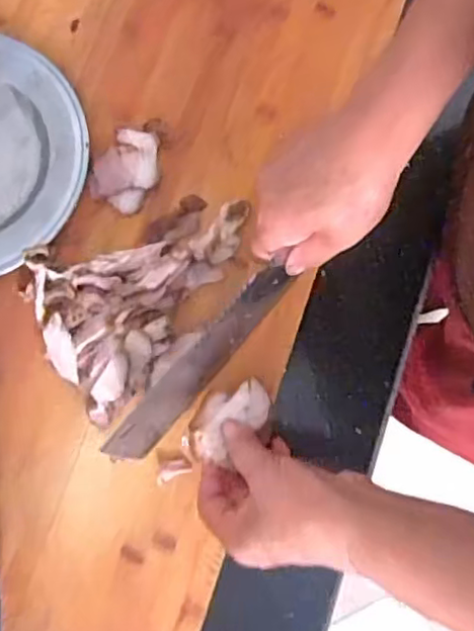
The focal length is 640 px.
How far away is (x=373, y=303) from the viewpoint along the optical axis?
1.789 feet

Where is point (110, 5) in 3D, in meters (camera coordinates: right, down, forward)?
(-0.110, -0.271, 0.528)

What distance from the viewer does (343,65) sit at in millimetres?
544

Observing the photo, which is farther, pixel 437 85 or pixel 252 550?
pixel 252 550

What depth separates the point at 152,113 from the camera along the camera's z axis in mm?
519

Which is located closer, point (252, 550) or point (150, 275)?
point (252, 550)

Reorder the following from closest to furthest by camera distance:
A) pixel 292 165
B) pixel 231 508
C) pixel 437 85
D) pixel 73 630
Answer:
pixel 437 85 → pixel 292 165 → pixel 231 508 → pixel 73 630

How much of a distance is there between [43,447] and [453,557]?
0.304 m

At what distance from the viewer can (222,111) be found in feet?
1.729

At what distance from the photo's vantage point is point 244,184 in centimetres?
52.1

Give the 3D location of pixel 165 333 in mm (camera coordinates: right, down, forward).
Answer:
(-54, 12, 486)

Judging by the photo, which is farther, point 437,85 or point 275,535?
point 275,535

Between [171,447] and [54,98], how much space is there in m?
0.300

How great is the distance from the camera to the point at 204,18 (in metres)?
0.526

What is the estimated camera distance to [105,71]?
525 mm

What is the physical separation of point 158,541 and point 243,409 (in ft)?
0.435

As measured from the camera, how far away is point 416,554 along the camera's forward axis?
37.0 centimetres

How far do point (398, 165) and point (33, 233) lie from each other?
0.291 meters

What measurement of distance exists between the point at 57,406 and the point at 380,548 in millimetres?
268

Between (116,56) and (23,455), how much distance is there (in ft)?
1.106

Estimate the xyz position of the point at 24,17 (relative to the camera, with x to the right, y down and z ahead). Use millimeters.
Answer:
(-188, -263, 531)

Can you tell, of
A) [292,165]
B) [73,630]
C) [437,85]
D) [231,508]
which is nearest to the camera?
[437,85]

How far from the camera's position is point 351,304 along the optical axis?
548 millimetres
